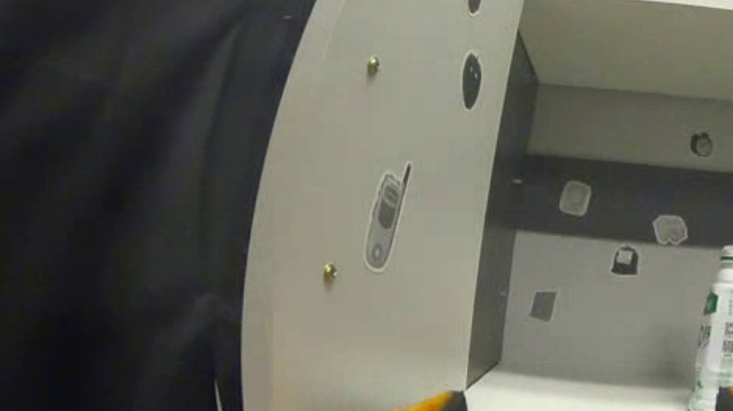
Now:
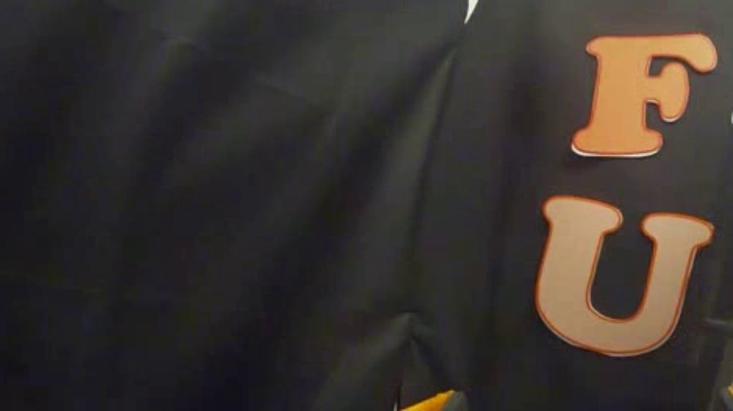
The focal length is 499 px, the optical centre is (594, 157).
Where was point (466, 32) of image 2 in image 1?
[253, 3]
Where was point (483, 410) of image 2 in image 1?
hidden
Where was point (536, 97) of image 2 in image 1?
hidden
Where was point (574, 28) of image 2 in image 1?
out of view
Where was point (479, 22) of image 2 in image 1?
out of view
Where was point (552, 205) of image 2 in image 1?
hidden
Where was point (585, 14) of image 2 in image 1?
out of view
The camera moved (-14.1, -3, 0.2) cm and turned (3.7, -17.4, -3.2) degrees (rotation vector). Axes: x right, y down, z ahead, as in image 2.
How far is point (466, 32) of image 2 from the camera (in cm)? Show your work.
Same point in image 1: (253, 3)
Lens distortion: too large to triangulate
Estimated depth ≈ 105.9 cm
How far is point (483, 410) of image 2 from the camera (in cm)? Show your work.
Same point in image 1: hidden, so can't triangulate
Estimated depth ≈ 86.8 cm
